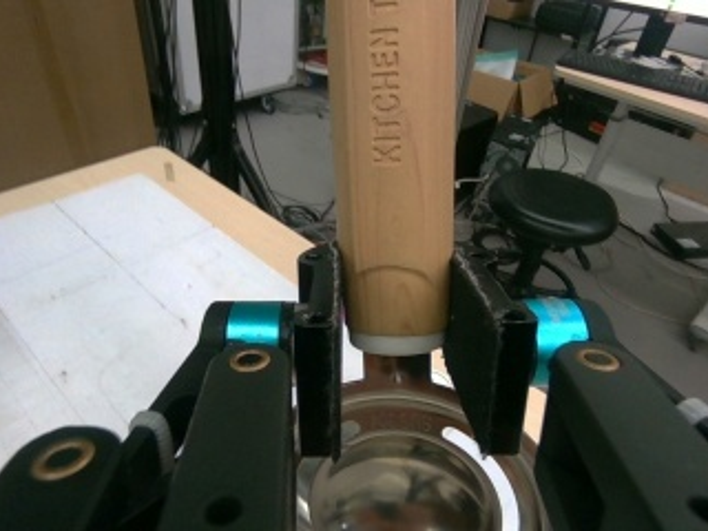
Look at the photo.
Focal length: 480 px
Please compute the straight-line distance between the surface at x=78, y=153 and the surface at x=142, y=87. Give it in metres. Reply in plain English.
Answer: The direct distance between the surface at x=78, y=153 and the surface at x=142, y=87 works out to 0.37 meters.
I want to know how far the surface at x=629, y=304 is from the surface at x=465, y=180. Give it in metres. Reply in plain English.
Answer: The direct distance between the surface at x=629, y=304 and the surface at x=465, y=180 works out to 0.68 meters.
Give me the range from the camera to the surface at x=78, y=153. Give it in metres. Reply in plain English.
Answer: The surface at x=78, y=153 is at a depth of 1.84 meters.
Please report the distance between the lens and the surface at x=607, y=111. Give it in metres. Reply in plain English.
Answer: Relative to the camera, the surface at x=607, y=111 sits at a depth of 2.57 meters.
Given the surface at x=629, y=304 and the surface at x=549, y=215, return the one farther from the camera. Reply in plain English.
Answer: Between the surface at x=629, y=304 and the surface at x=549, y=215, the object deeper in the scene is the surface at x=629, y=304.
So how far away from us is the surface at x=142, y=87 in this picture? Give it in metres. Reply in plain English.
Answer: The range from the camera to the surface at x=142, y=87 is 1.93 meters.
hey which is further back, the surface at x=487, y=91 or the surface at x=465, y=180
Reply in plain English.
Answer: Of the surface at x=487, y=91 and the surface at x=465, y=180, the one farther from the camera is the surface at x=487, y=91.
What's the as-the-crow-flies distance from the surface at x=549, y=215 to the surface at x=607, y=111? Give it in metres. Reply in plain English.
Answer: The distance from the surface at x=549, y=215 to the surface at x=607, y=111 is 1.83 meters.
